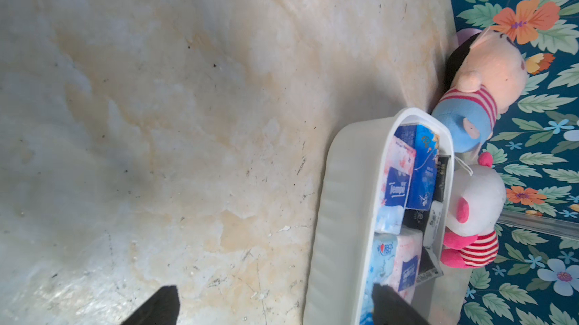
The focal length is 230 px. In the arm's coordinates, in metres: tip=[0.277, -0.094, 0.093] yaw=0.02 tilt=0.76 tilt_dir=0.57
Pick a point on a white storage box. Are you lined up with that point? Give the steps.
White storage box: pixel (358, 147)
Spot straight below the gripper: (207, 236)
Offset right in the image ≈ 0.106 m
Offset up in the image ≈ 0.057 m
Image right, in the arm's axes = (cos(yaw), sin(yaw)) = (cos(0.02), sin(0.02)) = (1.000, 0.020)
Image up, in the arm's axes = (-sin(yaw), cos(yaw)) = (-0.020, 1.000)
Move = offset right × image right + offset up × image up = 0.106 × (1.000, 0.020) + 0.057 × (-0.020, 1.000) = (0.105, 0.059) m
Target = tip + move = (0.277, -0.094) + (0.105, 0.059) = (0.382, -0.035) m
Length of the move = √(0.105² + 0.059²) = 0.120 m
Lined up (within 0.02 m)? 0.120 ≥ 0.02, so no
